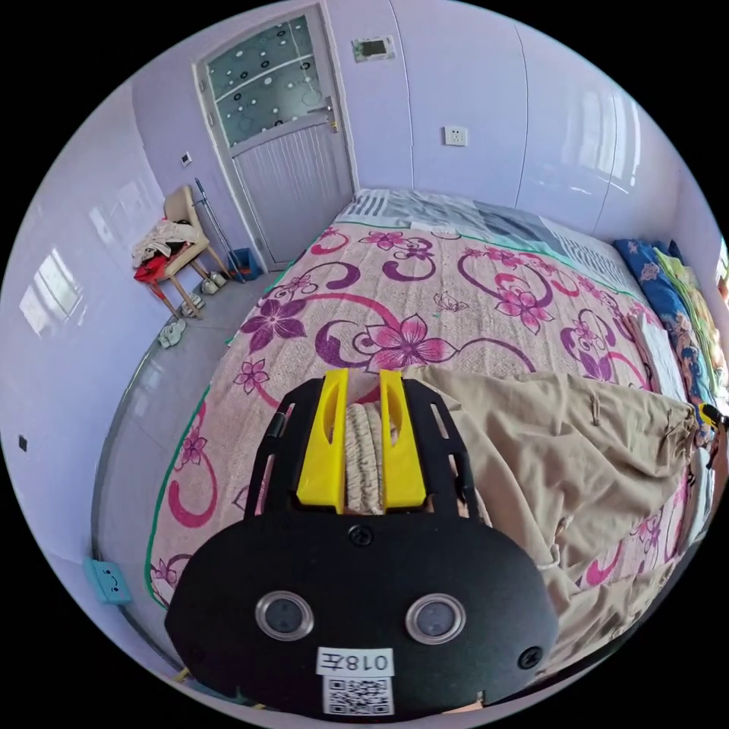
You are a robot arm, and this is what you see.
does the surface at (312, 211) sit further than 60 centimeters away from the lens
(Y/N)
Y
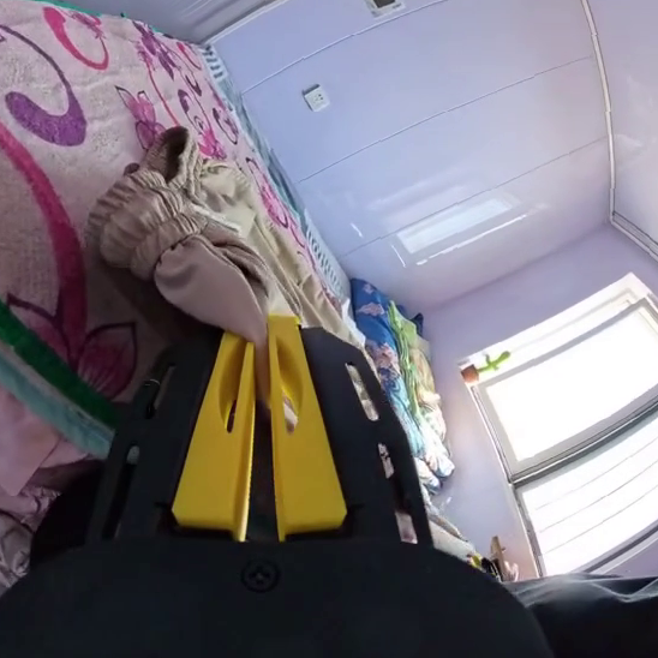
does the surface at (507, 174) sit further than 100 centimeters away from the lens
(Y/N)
Y
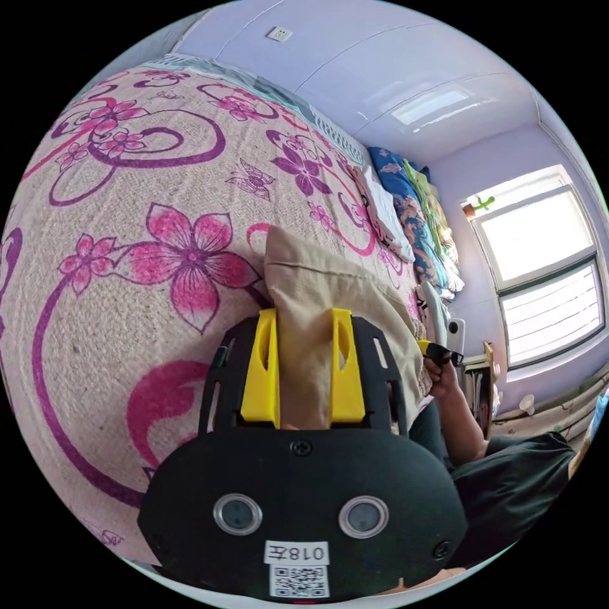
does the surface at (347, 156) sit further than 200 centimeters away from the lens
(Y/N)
N
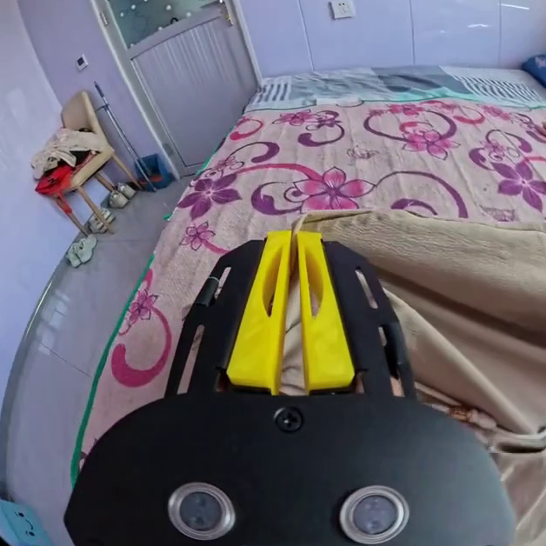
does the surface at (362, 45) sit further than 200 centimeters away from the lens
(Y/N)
N
